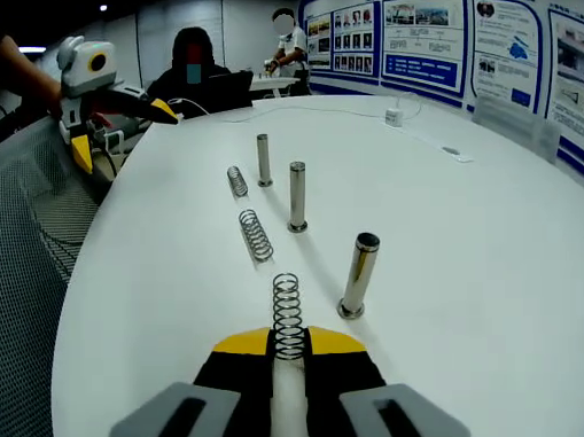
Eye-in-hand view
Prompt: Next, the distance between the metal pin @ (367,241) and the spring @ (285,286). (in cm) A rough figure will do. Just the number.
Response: 7

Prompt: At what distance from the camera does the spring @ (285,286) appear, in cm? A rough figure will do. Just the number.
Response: 16

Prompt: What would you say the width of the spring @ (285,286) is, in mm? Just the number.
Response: 17

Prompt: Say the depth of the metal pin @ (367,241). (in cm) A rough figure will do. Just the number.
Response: 11

